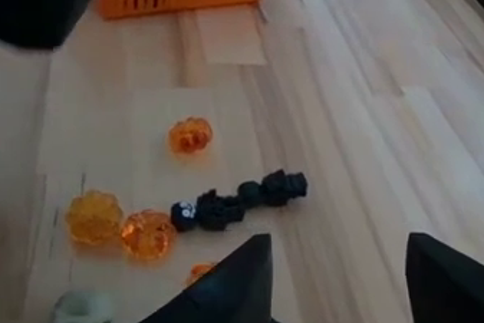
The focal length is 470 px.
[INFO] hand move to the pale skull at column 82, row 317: left 8.8 cm, down 5.3 cm and forward 4.1 cm
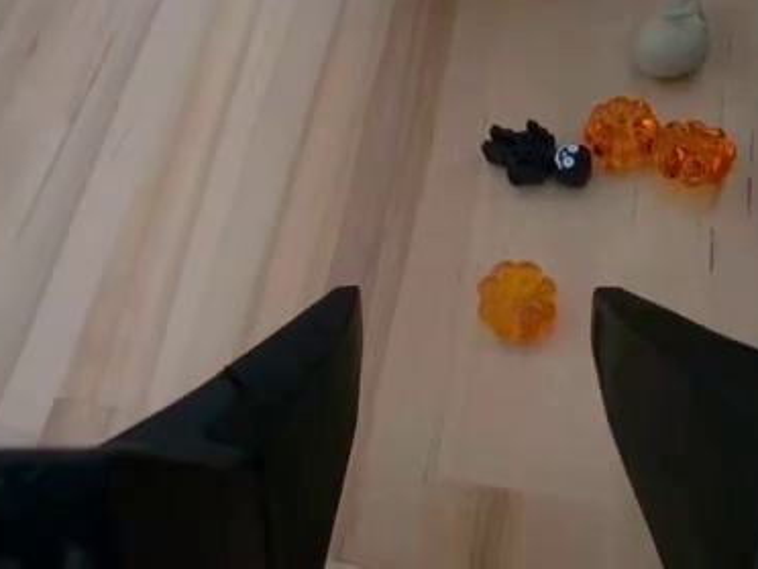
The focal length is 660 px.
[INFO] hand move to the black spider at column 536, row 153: right 2.2 cm, up 0.0 cm and forward 10.5 cm
